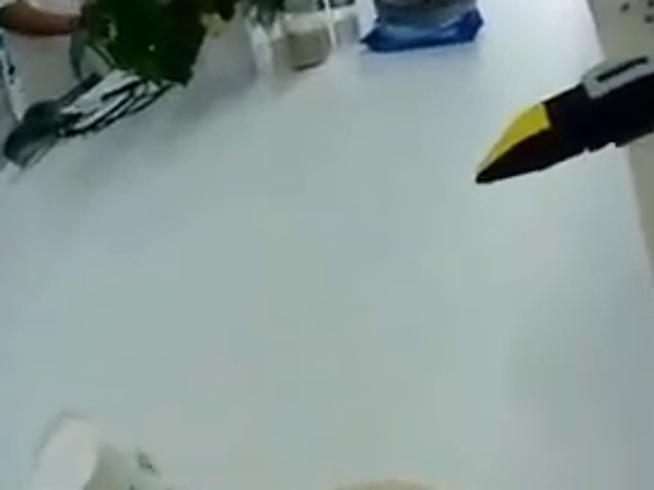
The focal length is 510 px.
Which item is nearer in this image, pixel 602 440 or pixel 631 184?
pixel 602 440

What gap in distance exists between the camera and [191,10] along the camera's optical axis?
66.8 centimetres

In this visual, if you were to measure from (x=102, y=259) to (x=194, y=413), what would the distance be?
265 millimetres

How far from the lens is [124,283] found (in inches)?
18.11

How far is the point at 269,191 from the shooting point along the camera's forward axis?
1.637 feet

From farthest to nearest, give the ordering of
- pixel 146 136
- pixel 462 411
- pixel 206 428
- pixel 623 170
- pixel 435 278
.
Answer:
pixel 146 136
pixel 623 170
pixel 435 278
pixel 206 428
pixel 462 411

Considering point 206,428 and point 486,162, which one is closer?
point 486,162

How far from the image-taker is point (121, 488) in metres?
0.208

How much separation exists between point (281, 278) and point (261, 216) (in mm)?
96

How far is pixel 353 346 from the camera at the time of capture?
0.318 meters

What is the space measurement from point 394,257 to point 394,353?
89mm

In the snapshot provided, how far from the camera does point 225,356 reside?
34.6cm

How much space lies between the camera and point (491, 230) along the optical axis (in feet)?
1.200

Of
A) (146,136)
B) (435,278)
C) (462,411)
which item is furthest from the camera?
(146,136)

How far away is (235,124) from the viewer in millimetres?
669

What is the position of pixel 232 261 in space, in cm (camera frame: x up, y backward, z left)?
(-1.2, -42.7, 8.0)

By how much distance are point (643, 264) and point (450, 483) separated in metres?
0.203

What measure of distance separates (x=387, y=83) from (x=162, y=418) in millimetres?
485

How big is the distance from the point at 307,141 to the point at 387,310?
0.285 metres

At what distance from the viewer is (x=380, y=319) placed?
328mm

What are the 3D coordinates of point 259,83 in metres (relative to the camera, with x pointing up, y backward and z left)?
(0.252, -0.781, 0.120)

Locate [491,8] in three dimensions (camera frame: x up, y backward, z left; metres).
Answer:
(0.457, -0.864, -0.269)
